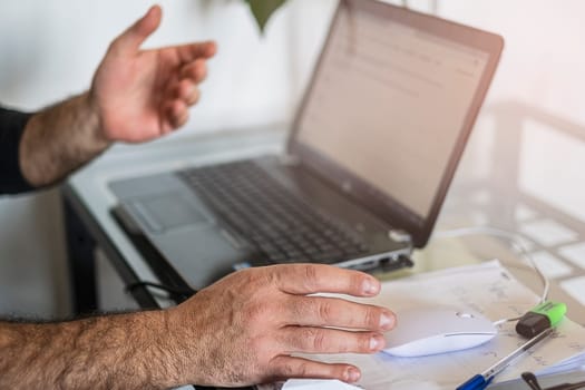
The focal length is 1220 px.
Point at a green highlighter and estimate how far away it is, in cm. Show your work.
Position in the image: (540, 318)
Edges: (516, 331), (565, 304)
Span in the image = √((565 − 516)² + (331 − 304)²) = 56 px
Actual span ≈ 5.5 cm
Distance = focal length × actual span ÷ span in the image = 1220 × 5.5 ÷ 56 = 119.8 cm
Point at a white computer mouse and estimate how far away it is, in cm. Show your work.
Position in the image: (437, 331)
Edges: (386, 337), (494, 325)
Span in the image = √((494 − 386)² + (337 − 325)²) = 109 px
Actual span ≈ 10.4 cm
Distance = focal length × actual span ÷ span in the image = 1220 × 10.4 ÷ 109 = 116.4 cm
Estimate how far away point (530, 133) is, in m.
1.616
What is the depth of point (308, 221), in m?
1.433
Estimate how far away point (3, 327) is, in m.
1.196
